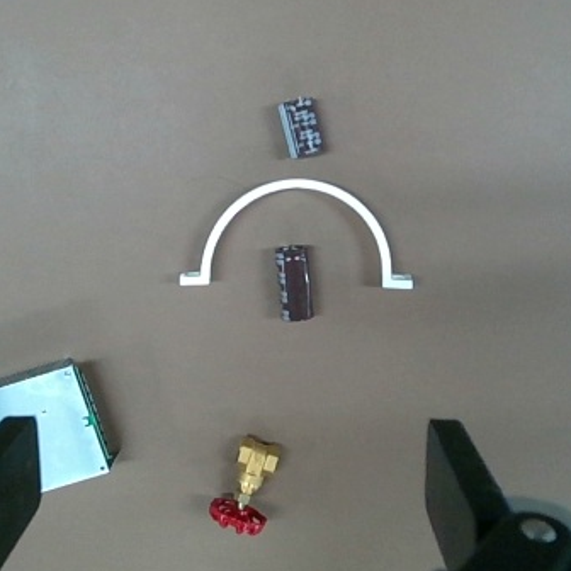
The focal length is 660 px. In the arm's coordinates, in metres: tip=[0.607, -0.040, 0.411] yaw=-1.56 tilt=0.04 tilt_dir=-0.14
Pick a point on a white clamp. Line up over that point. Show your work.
White clamp: at (191, 279)
Spot straight below the gripper: (260, 254)
Error right in the image: about -0.058 m
Error up in the image: about -0.017 m
Image right, in the arm's axes = (cos(yaw), sin(yaw)) = (cos(-1.56), sin(-1.56)) = (0.011, -1.000)
Image up, in the arm's axes = (-sin(yaw), cos(yaw)) = (1.000, 0.011)
Move = error right * image right + error up * image up = -0.058 * (0.011, -1.000) + (-0.017) * (1.000, 0.011) = (-0.018, 0.058) m
Goal = tip + move = (0.607, -0.040) + (-0.018, 0.058) = (0.589, 0.018) m
Distance to move = sqrt((-0.018)^2 + 0.058^2) = 0.061 m
Lined up before moving (within 0.02 m)? 0.061 >= 0.02, so no
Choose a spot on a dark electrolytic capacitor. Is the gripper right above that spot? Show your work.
Dark electrolytic capacitor: at (293, 259)
Spot straight below the gripper: (260, 254)
Error right in the image: about 0.028 m
Error up in the image: about 0.000 m
Image right, in the arm's axes = (cos(yaw), sin(yaw)) = (cos(-1.56), sin(-1.56)) = (0.011, -1.000)
Image up, in the arm's axes = (-sin(yaw), cos(yaw)) = (1.000, 0.011)
Move = error right * image right + error up * image up = 0.028 * (0.011, -1.000) + 0.000 * (1.000, 0.011) = (0.000, -0.028) m
Goal = tip + move = (0.607, -0.040) + (0.000, -0.028) = (0.607, -0.068) m
Distance to move = sqrt(0.000^2 + (-0.028)^2) = 0.028 m
Lined up (within 0.02 m)? 0.028 >= 0.02, so no
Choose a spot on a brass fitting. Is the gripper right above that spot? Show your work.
Brass fitting: at (259, 457)
Spot straight below the gripper: (260, 254)
Error right in the image: about -0.004 m
Error up in the image: about -0.176 m
Image right, in the arm's axes = (cos(yaw), sin(yaw)) = (cos(-1.56), sin(-1.56)) = (0.011, -1.000)
Image up, in the arm's axes = (-sin(yaw), cos(yaw)) = (1.000, 0.011)
Move = error right * image right + error up * image up = -0.004 * (0.011, -1.000) + (-0.176) * (1.000, 0.011) = (-0.176, 0.002) m
Goal = tip + move = (0.607, -0.040) + (-0.176, 0.002) = (0.431, -0.038) m
Distance to move = sqrt((-0.176)^2 + 0.002^2) = 0.176 m
Lined up (within 0.02 m)? 0.176 >= 0.02, so no
